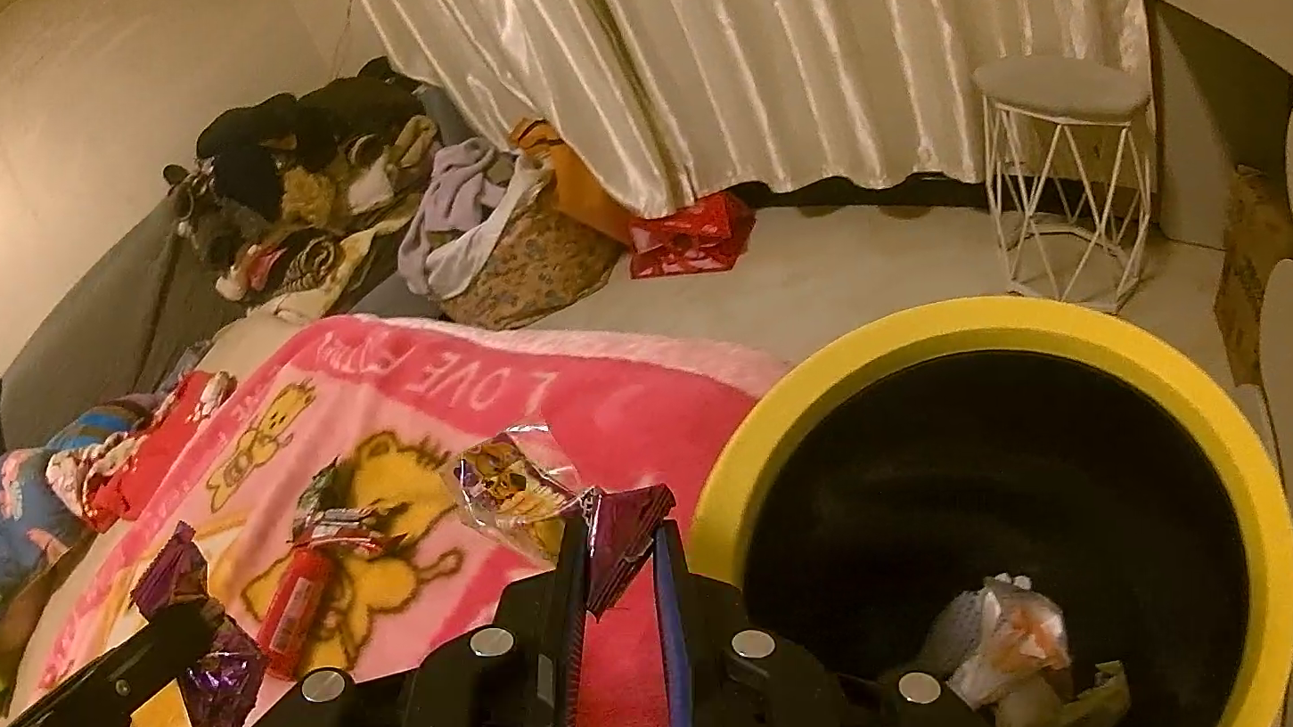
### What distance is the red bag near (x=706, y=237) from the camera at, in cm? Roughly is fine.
142 centimeters.

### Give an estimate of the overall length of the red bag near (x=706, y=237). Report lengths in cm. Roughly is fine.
34 centimeters.

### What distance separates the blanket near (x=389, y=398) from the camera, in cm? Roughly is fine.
45 centimeters.

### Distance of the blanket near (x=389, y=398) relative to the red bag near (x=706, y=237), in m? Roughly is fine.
1.15 meters.

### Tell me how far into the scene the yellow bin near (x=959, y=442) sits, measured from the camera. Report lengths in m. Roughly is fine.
0.26 meters.

